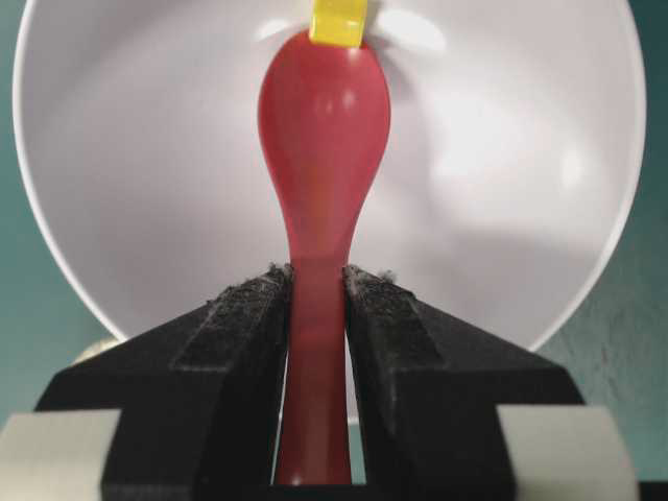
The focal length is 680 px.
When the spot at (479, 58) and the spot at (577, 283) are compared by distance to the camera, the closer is the spot at (577, 283).
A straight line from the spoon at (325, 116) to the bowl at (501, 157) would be 2.3 inches long.
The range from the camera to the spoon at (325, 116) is 7.2 inches.
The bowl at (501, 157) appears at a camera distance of 8.1 inches.
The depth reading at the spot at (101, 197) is 8.1 inches.
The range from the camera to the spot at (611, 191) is 6.6 inches.
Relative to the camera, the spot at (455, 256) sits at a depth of 8.4 inches.
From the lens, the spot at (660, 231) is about 9.2 inches away.
